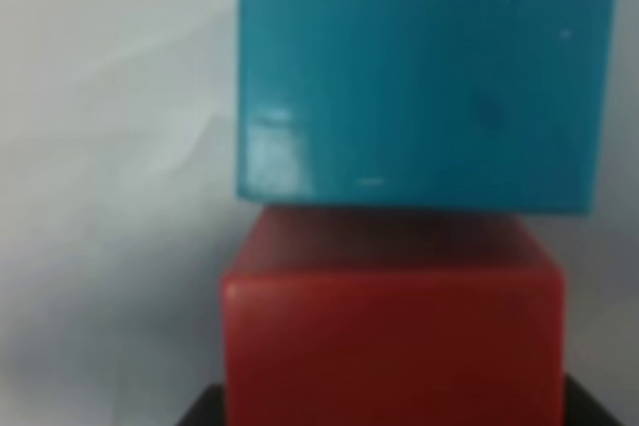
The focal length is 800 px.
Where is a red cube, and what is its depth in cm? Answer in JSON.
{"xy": [390, 390], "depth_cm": 9.3}
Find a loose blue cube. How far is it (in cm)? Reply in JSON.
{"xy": [430, 46], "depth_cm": 8.6}
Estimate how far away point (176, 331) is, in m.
0.130
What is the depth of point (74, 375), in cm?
13.2
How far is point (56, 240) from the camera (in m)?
0.128
